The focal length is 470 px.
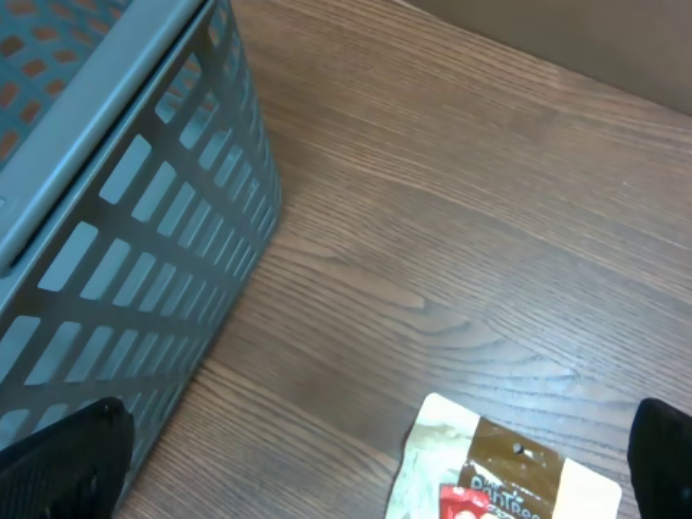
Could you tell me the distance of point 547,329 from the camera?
0.370m

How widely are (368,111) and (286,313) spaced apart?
0.199 meters

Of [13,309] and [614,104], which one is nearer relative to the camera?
[13,309]

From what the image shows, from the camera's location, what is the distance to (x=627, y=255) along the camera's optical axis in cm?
37.8

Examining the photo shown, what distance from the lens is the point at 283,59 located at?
0.456 metres

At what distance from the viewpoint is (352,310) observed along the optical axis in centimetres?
38.9

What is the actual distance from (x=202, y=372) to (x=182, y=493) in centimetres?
9.2

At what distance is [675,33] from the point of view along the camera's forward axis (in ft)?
1.133

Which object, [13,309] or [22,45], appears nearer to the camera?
[13,309]

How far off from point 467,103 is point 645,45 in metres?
0.149

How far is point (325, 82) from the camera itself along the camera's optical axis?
44.6 centimetres

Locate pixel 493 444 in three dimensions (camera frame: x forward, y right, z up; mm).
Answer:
(348, 112, -141)

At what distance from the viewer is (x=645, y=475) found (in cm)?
8.1

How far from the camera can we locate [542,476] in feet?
1.104

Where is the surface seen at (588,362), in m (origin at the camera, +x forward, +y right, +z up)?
(0.361, 0.194, -0.082)

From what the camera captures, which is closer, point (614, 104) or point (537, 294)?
point (537, 294)

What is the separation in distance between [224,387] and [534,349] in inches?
9.92
